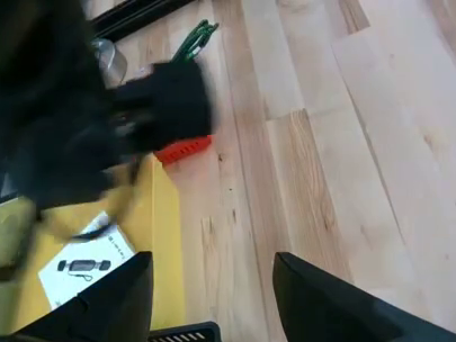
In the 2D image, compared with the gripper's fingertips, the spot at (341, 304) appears lower.
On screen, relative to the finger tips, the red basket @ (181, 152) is higher.
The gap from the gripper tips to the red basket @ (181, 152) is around 13.2 in.
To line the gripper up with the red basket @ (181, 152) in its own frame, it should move 0.5 in to the left and 1.3 in down.
